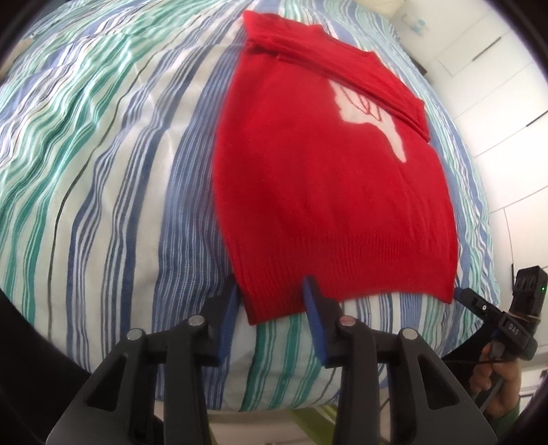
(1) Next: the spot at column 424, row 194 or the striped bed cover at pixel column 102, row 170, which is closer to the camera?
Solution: The striped bed cover at pixel column 102, row 170 is nearer the lens.
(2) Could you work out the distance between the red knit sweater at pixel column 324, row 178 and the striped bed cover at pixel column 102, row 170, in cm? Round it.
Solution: Estimated: 17 centimetres.
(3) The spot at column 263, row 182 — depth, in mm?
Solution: Roughly 142 millimetres.
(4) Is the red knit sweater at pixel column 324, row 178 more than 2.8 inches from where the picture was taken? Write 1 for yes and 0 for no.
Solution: 1
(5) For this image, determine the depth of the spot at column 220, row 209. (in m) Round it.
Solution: I'd say 0.13 metres.
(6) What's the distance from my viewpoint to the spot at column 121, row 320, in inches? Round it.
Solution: The spot at column 121, row 320 sits about 3 inches away.
